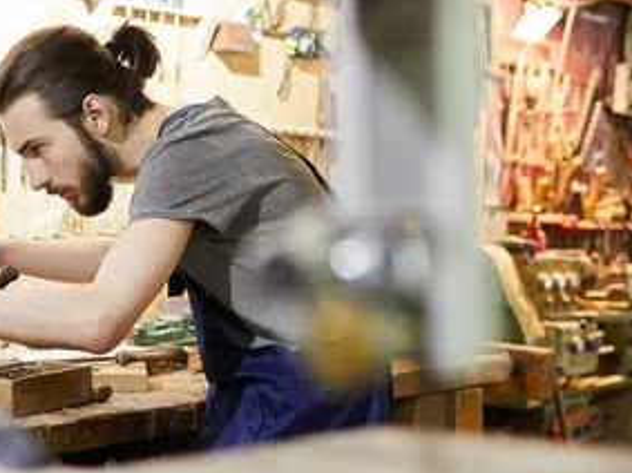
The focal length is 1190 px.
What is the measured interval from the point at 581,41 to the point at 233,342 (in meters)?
4.46

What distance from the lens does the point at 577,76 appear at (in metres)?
6.29

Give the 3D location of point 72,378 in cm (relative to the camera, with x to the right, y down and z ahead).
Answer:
(-49, 28, 235)

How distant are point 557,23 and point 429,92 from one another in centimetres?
556

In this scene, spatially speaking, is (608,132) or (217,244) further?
(608,132)

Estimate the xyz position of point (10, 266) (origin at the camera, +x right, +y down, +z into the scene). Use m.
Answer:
(-0.78, 0.08, 3.00)

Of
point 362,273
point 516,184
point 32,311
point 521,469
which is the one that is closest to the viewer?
point 362,273

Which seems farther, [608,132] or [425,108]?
[608,132]

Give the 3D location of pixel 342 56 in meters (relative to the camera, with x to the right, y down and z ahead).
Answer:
(0.02, -0.13, 0.85)

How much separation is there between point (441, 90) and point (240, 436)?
1667 millimetres

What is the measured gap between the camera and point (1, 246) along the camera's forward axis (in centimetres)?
295

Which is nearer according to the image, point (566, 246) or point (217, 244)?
point (217, 244)

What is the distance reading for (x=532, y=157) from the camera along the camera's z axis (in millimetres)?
5975

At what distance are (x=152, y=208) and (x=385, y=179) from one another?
151 cm

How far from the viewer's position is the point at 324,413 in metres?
2.31

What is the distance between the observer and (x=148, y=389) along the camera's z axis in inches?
105

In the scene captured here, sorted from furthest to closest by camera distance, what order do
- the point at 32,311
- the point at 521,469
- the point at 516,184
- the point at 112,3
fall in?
1. the point at 516,184
2. the point at 112,3
3. the point at 32,311
4. the point at 521,469

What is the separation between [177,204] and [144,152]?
38 centimetres

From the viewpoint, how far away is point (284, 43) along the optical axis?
527cm

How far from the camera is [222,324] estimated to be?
7.69ft

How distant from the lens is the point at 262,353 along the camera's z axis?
2.31 meters

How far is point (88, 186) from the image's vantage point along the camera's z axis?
2598mm

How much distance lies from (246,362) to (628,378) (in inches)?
128
